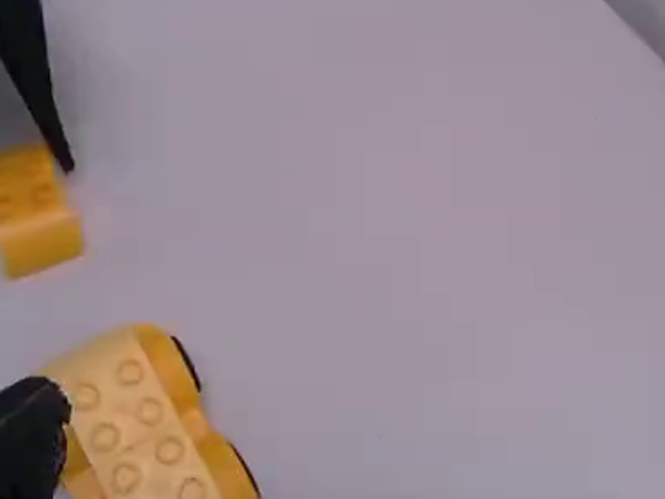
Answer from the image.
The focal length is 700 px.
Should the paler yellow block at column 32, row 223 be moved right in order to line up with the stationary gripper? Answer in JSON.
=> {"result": true}
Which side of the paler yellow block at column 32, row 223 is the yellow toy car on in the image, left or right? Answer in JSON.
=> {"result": "right"}
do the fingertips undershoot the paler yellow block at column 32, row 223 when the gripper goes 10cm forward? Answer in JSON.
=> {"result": true}
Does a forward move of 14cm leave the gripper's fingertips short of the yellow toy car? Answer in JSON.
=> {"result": false}
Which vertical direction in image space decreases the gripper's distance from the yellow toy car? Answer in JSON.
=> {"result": "down"}
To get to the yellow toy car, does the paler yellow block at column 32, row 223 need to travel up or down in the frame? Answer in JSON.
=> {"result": "down"}
